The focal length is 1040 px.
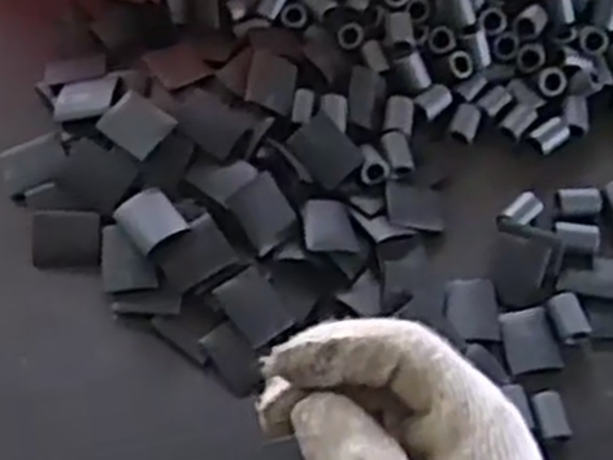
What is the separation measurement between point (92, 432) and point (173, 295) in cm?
7.0

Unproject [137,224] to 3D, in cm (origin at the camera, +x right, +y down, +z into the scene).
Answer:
(-7.8, -0.3, 47.3)

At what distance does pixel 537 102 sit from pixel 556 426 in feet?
0.578

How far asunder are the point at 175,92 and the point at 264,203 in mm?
73

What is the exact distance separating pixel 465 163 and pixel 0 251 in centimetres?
23.2

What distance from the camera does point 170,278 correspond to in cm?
47.2

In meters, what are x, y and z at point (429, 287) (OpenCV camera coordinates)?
(0.056, 0.027, 0.488)

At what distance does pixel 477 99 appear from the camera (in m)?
0.545

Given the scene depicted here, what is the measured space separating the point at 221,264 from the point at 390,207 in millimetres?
88

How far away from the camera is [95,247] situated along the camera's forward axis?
482 mm

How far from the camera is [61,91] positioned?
1.700 ft

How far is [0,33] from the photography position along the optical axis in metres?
0.559

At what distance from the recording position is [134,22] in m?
0.538

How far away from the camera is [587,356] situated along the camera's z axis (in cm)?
48.3

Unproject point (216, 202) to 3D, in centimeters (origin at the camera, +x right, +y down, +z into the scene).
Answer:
(-4.2, -1.3, 48.1)

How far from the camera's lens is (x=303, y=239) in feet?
1.572

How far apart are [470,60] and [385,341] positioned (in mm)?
234

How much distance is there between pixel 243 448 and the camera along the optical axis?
0.437m
